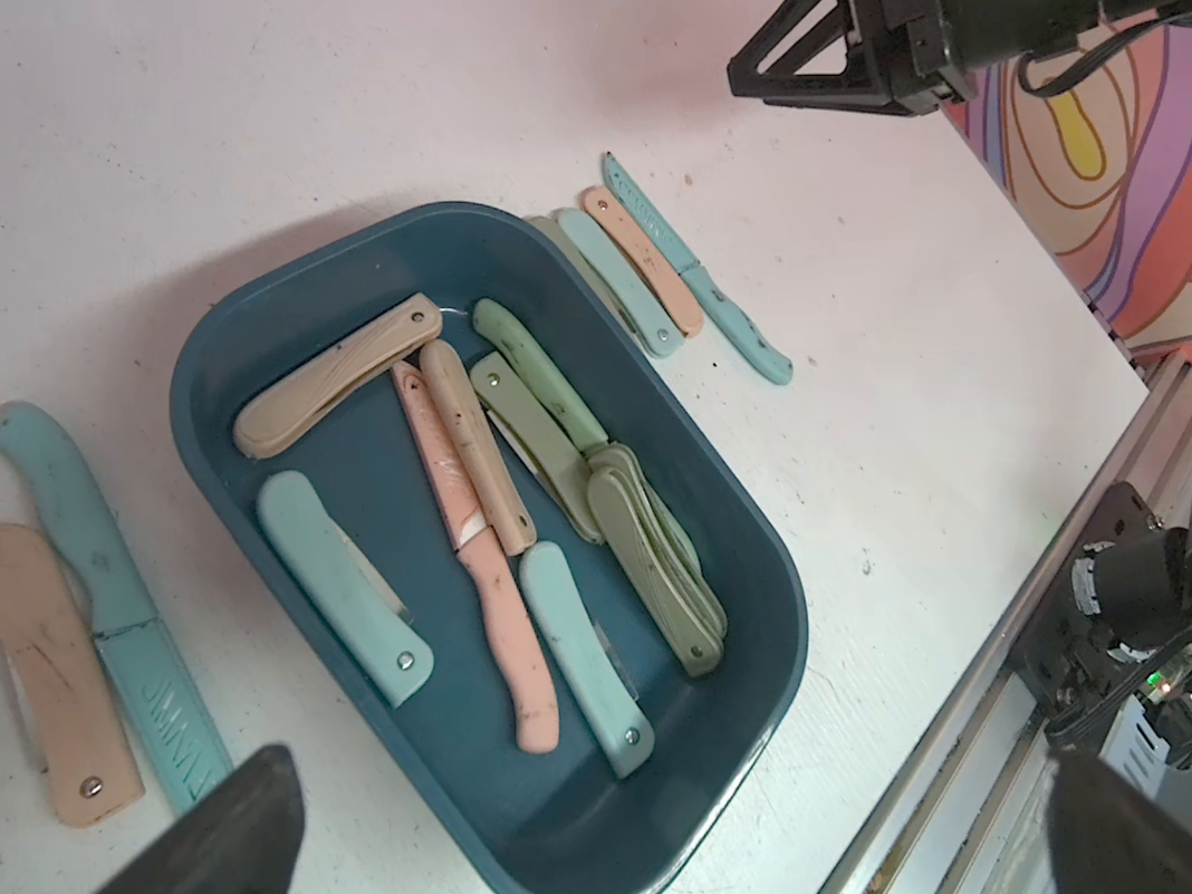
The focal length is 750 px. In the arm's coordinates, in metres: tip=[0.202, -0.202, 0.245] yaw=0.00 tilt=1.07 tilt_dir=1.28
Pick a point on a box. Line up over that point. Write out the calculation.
Box: pixel (529, 807)
Going straight down, the gripper lands at: (376, 821)
Offset right in the picture ~ 0.055 m
Offset up in the picture ~ 0.004 m
Picture right, in the arm's axes = (cos(yaw), sin(yaw)) = (cos(0.00), sin(0.00)) = (1.000, 0.000)
Picture up, in the arm's axes = (-sin(yaw), cos(yaw)) = (0.000, 1.000)
Move = offset right * picture right + offset up * picture up = 0.055 * (1.000, 0.000) + 0.004 * (0.000, 1.000) = (0.055, 0.004) m
Target = tip + move = (0.202, -0.202) + (0.055, 0.004) = (0.257, -0.198) m
Length of the move = sqrt(0.055**2 + 0.004**2) = 0.055 m
Lined up already (within 0.02 m)? 0.055 >= 0.02, so no
